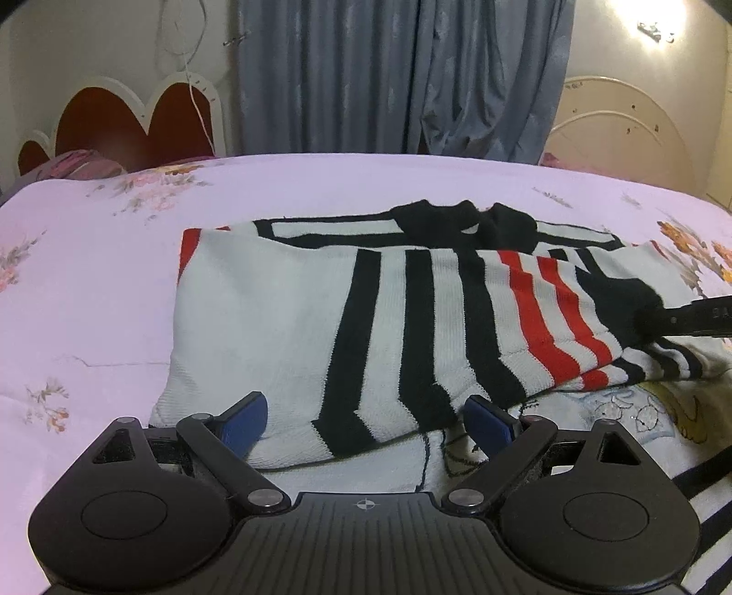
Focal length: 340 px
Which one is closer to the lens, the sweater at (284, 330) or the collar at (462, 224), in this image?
Between the sweater at (284, 330) and the collar at (462, 224), the lens is nearest to the sweater.
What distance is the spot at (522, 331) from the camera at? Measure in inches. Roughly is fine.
Looking through the camera, the spot at (522, 331) is about 7 inches away.
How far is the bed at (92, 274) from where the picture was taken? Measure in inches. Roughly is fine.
The estimated depth of the bed at (92, 274) from the camera is 8 inches.
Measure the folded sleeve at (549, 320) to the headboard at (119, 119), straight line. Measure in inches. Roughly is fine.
The 3D distance between the folded sleeve at (549, 320) and the headboard at (119, 119) comes to 70 inches.
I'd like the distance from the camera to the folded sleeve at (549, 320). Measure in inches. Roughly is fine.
In camera coordinates, the folded sleeve at (549, 320) has a depth of 8 inches.
